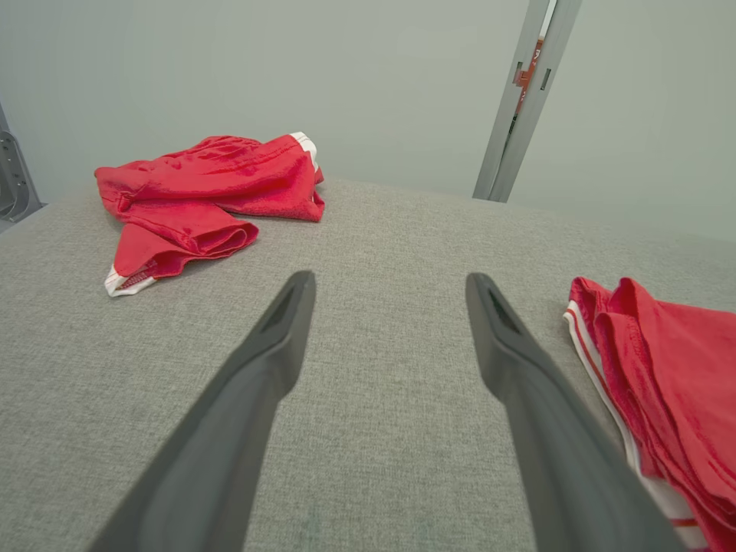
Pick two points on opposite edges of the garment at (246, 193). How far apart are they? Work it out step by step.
True size ≈ 16.8 cm
Edges: (123, 229), (321, 173)
Size in pixels = sqrt((321 - 123)^2 + (229 - 173)^2) = 206 px
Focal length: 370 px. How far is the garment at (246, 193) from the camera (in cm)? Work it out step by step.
Distance from the camera = focal length * true size / size in pixels = 370 * 16.8 / 206 = 30.2 cm
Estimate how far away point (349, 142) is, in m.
0.726
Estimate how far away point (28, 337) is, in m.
0.208
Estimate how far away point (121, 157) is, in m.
0.766
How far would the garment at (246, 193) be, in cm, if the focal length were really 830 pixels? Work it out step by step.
Distance from the camera = focal length * true size / size in pixels = 830 * 16.8 / 206 = 67.7 cm
